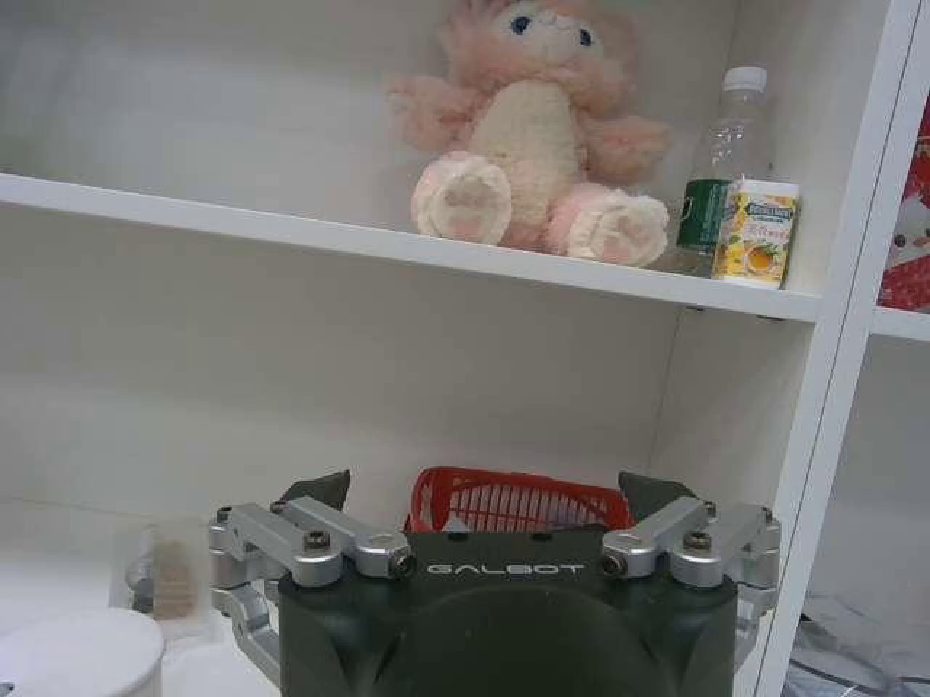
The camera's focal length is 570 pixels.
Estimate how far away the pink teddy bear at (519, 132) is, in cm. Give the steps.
Actual size ≈ 22.8 cm
Edge pixels: (404, 132), (667, 132)
Size in the image = 667 − 404 = 263 px
Depth = focal length × actual size / size in the image = 570 × 22.8 / 263 = 49.4 cm
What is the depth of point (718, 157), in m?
0.460
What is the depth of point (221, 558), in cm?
15.6
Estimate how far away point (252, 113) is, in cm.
59.0
